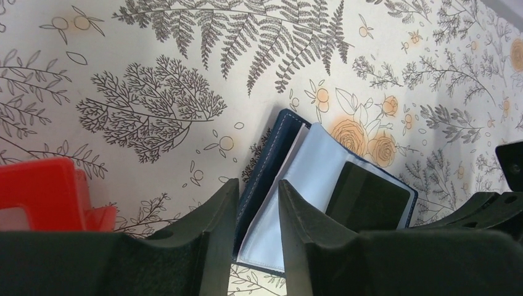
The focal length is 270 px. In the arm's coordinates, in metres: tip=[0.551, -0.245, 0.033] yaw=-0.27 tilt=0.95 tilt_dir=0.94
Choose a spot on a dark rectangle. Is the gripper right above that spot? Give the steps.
Dark rectangle: pixel (370, 197)
Going straight down, the gripper lands at: (243, 179)
Error right in the image ≈ 0.096 m
Error up in the image ≈ -0.016 m
Image right, in the arm's axes = (cos(yaw), sin(yaw)) = (cos(-0.27), sin(-0.27)) = (0.964, -0.267)
Image up, in the arm's axes = (-sin(yaw), cos(yaw)) = (0.267, 0.964)
Move = error right × image right + error up × image up = 0.096 × (0.964, -0.267) + (-0.016) × (0.267, 0.964) = (0.088, -0.041) m
Goal = tip + move = (0.551, -0.245) + (0.088, -0.041) = (0.639, -0.286) m
Distance to move = √(0.088² + (-0.041)²) = 0.097 m
Lined up (within 0.02 m)? 0.097 ≥ 0.02, so no
